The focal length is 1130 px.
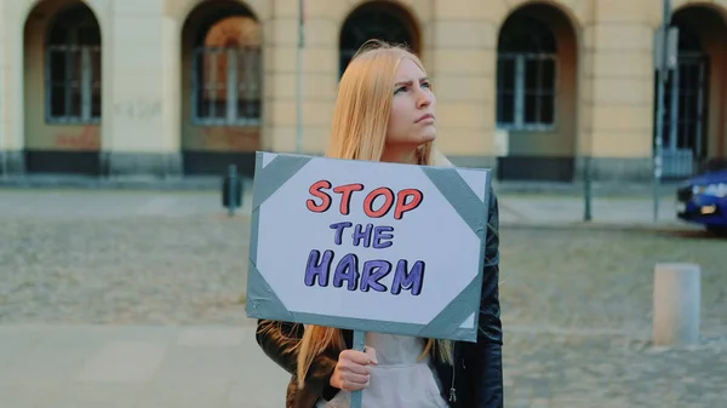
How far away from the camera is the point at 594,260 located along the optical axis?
47.1 ft

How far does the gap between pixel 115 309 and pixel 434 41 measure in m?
17.7

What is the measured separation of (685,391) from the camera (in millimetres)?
7250

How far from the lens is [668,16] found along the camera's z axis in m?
19.5

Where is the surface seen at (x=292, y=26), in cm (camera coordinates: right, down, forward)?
(-167, -420, 2673)

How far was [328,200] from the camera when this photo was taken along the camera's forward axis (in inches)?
123

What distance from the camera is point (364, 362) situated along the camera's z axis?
9.89 feet

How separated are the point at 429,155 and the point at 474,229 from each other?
0.32m

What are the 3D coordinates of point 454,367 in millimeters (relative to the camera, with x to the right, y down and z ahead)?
(262, 468, 3242)

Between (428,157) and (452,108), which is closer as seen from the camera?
(428,157)

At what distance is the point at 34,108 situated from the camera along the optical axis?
94.7ft

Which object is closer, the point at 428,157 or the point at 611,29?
the point at 428,157

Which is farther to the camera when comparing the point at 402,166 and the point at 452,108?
the point at 452,108

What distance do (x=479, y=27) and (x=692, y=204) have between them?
419 inches

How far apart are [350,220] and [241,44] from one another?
26611mm

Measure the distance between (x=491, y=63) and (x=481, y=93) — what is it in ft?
2.50

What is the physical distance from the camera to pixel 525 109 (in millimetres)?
29219

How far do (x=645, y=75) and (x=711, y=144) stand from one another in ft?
12.3

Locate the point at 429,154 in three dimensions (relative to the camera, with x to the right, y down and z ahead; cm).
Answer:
(19, -14, 328)

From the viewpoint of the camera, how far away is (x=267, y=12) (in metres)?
27.0

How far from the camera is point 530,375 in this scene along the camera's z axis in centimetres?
768
